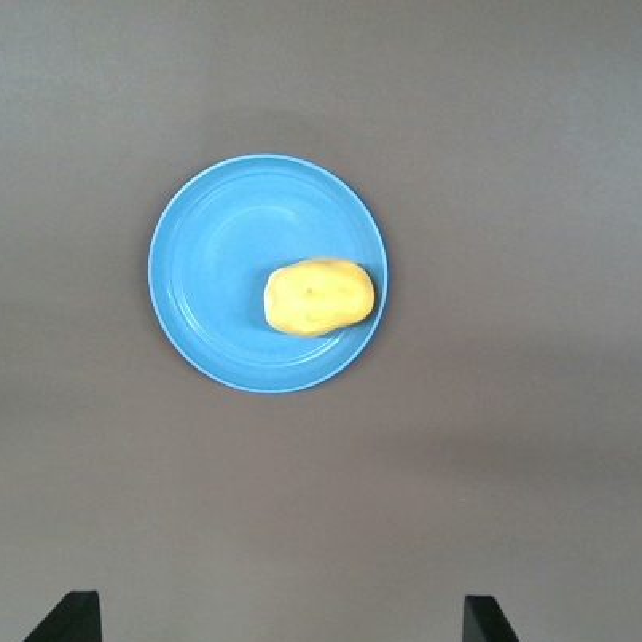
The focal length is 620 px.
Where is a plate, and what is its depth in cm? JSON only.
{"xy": [215, 271], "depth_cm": 53.3}
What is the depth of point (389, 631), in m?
0.657
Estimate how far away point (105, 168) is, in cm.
51.0
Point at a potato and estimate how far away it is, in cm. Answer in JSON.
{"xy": [321, 297], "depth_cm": 49.5}
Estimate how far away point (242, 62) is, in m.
0.488
